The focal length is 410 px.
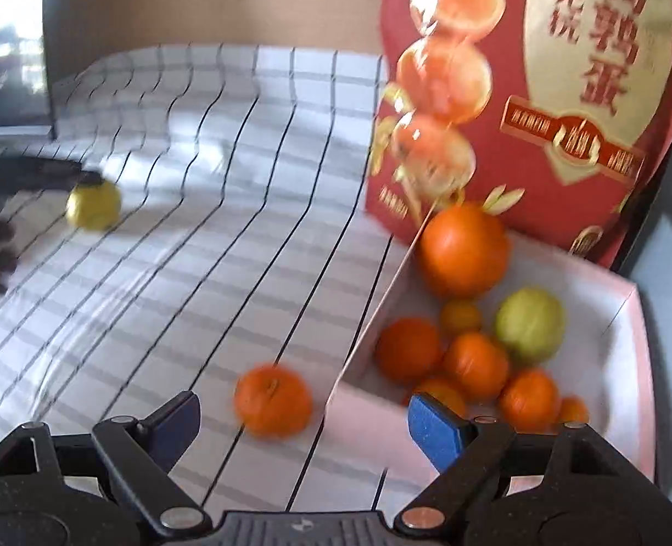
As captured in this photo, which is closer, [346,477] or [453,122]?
[346,477]

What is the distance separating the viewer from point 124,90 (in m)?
0.45

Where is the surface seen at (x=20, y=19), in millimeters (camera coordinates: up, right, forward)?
(311, -357, 300)

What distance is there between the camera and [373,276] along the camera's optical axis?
36.7 centimetres

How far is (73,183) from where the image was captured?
28.9 centimetres

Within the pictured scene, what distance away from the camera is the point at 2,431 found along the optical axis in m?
0.21

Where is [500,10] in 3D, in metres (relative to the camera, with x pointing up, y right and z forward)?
(0.193, 0.123, 0.237)

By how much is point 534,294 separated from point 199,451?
25.6 cm

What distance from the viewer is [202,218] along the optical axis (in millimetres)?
420

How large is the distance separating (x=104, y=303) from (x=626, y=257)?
19.38 inches

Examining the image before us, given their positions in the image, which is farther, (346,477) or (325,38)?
(325,38)

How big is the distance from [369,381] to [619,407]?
0.19 metres

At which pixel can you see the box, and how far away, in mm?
[628, 349], 259 mm

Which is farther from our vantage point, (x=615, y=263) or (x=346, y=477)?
(x=615, y=263)

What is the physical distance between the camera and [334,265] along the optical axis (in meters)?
0.37

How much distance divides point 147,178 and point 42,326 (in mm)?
218

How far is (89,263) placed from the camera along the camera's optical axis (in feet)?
1.17

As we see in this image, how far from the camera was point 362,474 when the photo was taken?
0.23 meters
